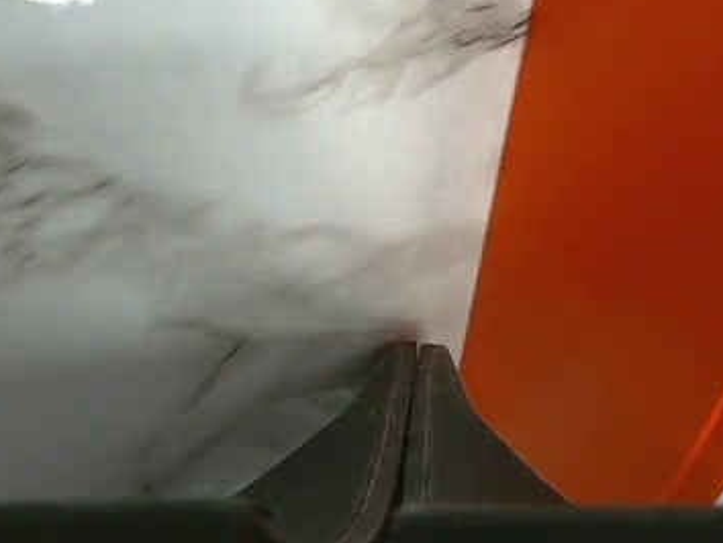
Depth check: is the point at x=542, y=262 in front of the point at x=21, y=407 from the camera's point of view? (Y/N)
N
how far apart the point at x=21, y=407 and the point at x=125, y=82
~3.6 cm
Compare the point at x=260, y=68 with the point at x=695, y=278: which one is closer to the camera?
the point at x=260, y=68
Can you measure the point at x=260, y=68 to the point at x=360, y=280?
~4.7 cm
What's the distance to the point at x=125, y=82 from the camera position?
~7.5 cm
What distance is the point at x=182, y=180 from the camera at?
~8.7 cm
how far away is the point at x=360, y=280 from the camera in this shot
~12.5 cm
